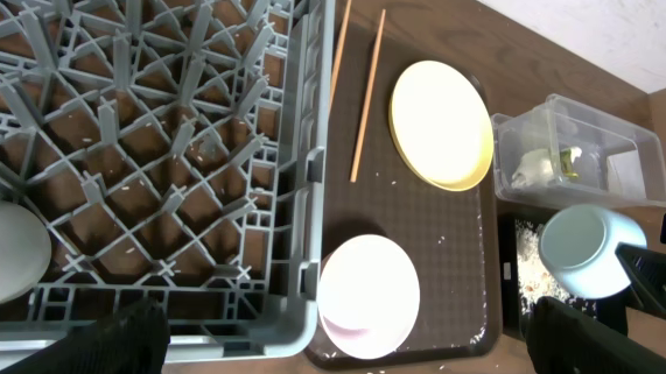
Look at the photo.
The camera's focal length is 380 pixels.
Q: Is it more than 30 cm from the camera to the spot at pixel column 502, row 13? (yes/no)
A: yes
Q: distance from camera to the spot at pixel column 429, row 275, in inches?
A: approx. 18.6 in
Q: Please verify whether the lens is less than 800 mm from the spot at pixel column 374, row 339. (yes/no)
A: yes
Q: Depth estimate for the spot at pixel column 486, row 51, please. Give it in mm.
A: approx. 623 mm
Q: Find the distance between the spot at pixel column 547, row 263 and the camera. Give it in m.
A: approx. 0.464 m
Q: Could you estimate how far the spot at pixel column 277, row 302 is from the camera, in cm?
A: approx. 34.1 cm
